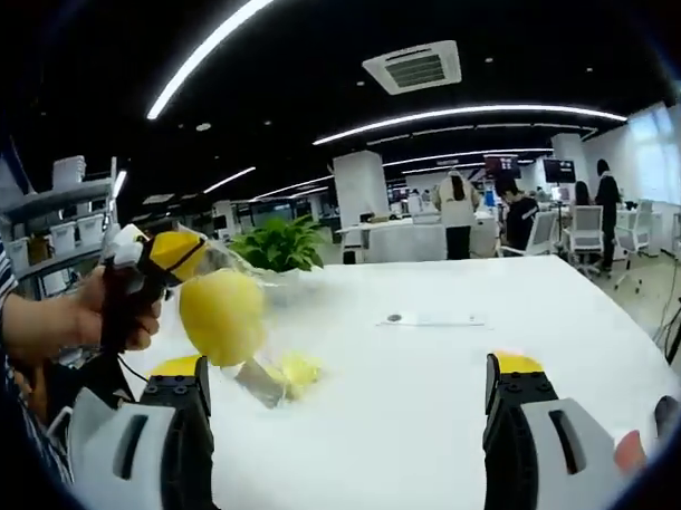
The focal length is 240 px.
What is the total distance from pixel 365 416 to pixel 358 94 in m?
3.482

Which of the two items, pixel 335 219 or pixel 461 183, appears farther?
pixel 335 219

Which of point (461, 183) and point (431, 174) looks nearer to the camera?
point (461, 183)

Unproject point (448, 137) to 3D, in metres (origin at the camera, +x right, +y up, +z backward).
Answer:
(2.503, 2.756, -4.609)

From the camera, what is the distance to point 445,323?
515mm

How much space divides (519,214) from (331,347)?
187.7cm

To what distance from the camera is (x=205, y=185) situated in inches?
187.11

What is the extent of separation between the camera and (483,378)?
0.991 ft

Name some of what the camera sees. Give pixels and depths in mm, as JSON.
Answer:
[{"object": "white counter", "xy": [433, 382], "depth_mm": 337}]

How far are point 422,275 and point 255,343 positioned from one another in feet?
2.748

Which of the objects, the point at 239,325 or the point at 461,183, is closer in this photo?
the point at 239,325

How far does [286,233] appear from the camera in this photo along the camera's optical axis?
79.2 centimetres

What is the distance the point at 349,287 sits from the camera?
0.911 m

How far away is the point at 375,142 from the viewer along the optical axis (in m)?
4.698

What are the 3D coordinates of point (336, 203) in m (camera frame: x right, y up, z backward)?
(-0.095, 1.220, -5.507)

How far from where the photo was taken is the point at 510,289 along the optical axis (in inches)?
22.96

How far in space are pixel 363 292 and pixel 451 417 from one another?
596mm

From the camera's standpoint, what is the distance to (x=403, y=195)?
17.002 ft
